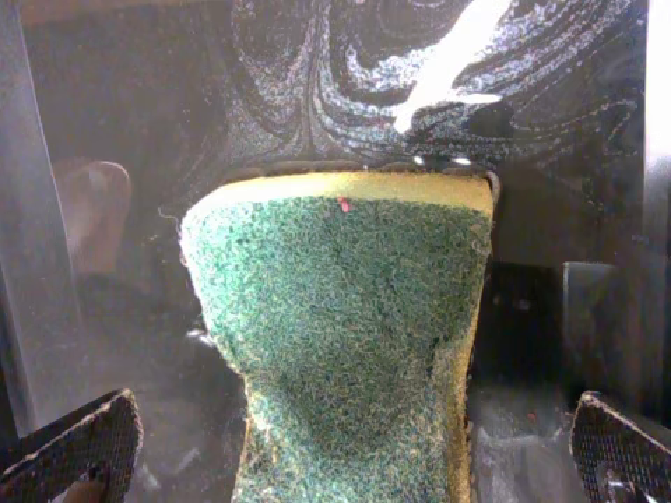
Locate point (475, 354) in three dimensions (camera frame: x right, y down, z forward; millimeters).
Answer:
(33, 24, 103)

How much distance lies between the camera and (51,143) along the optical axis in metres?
0.117

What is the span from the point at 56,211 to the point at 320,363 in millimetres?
83

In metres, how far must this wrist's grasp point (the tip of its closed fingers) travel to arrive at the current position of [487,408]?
0.034

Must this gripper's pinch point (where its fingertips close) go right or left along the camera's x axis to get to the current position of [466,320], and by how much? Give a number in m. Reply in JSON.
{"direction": "right", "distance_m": 0.022}

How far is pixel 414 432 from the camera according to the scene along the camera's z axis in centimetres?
8.9

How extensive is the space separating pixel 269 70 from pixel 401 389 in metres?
0.074

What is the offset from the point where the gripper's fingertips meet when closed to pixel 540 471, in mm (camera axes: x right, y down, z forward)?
(45, 18, 11)

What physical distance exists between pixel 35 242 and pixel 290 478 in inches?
3.60

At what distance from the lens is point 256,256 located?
8.8 cm

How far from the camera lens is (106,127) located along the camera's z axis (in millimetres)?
113

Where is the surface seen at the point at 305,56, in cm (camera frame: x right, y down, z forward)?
(-0.6, -4.3, 9.9)

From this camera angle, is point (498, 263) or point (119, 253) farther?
point (119, 253)

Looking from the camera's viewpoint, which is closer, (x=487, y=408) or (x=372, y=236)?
(x=372, y=236)

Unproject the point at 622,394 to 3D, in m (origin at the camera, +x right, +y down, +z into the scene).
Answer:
(0.064, 0.032, 0.098)

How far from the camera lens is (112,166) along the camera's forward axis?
0.376 ft

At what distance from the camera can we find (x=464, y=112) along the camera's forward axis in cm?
9.4

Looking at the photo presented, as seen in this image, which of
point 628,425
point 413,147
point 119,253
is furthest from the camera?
point 119,253

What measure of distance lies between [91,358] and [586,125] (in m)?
0.136

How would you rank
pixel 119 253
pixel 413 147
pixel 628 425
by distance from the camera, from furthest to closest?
1. pixel 119 253
2. pixel 413 147
3. pixel 628 425

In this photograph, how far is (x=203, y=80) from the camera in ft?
0.346

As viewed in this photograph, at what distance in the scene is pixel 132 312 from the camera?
121mm

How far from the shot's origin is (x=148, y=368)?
12.3 centimetres

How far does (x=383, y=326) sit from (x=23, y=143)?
4.09 inches

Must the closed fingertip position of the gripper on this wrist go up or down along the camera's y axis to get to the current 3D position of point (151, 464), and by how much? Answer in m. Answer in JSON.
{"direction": "down", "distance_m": 0.026}

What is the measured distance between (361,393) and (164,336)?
5.9 cm
